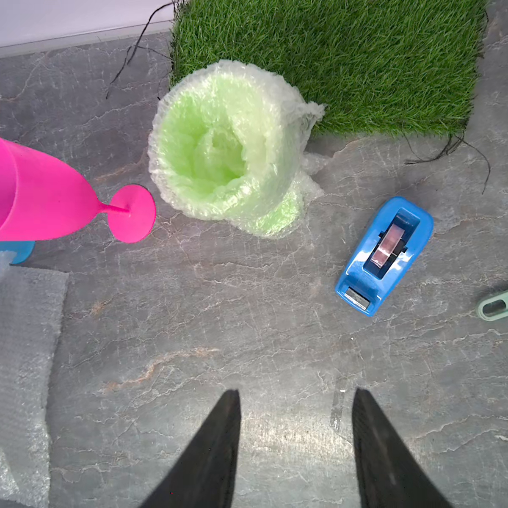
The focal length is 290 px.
Input: If the wrist camera were remounted upside down, on which side of the blue tape dispenser would the gripper show up in its photos, right or left?
Output: Right
Input: If the hot pink plastic goblet were moved farther out on its current side of the gripper, which way would it go in the image, left or right?
Output: Left
Input: Suppose the blue tape dispenser were carried across to the other side of the gripper. Would the gripper then be to the left of it, as the camera sees it?
Output: No
Input: After a horizontal flip of this frame, like a selfie preview, where would the hot pink plastic goblet appear: left or right?
Output: Right
